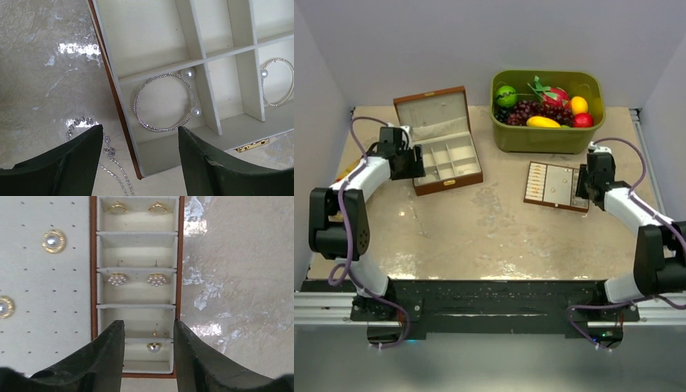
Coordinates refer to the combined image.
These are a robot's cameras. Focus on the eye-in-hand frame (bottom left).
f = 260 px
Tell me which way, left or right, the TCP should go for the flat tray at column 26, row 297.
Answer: Left
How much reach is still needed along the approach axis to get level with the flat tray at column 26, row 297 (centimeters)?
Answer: Approx. 2.9 centimeters
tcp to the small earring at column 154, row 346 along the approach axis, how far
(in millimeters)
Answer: Approx. 11 millimeters
